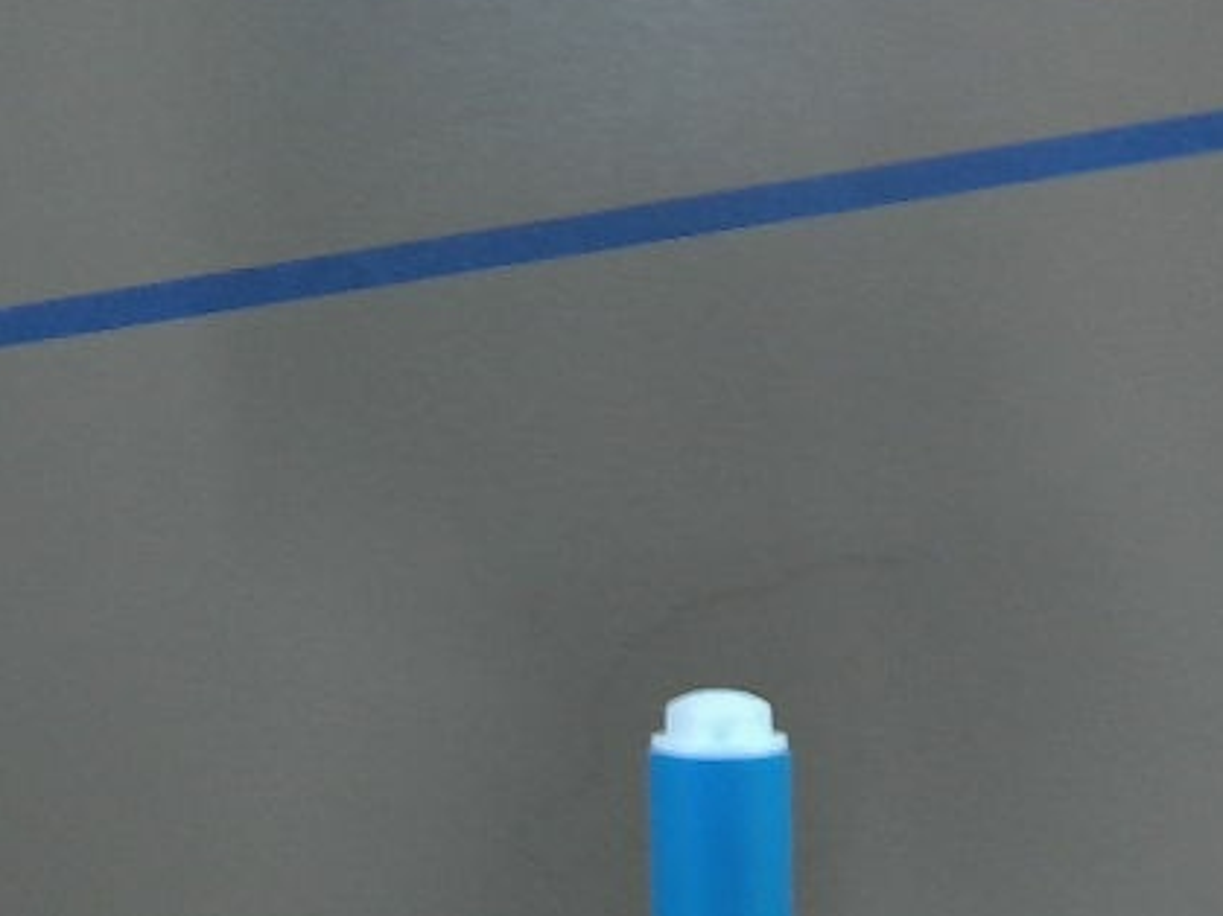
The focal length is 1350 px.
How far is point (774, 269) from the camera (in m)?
0.335
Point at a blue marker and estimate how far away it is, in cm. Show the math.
Pixel: (716, 757)
Opposite edges: (652, 907), (789, 905)
Apparent size = √((789 - 652)² + (907 - 905)²) = 137 px
Physical size ≈ 1.6 cm
Distance = focal length · physical size / apparent size = 1350 · 1.6 / 137 = 15.8 cm
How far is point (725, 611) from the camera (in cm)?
32.5
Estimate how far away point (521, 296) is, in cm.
33.8
